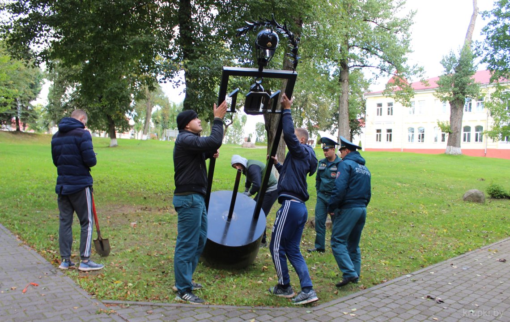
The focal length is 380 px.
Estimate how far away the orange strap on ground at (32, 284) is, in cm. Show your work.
Edges: (22, 292), (37, 283)
Physical size ~ 21.4 cm
Size in pixels = sqrt((37 - 22)**2 + (292 - 283)**2) = 17 px
Depth = focal length * physical size / size in pixels = 380 * 21.4 / 17 = 478.4 cm
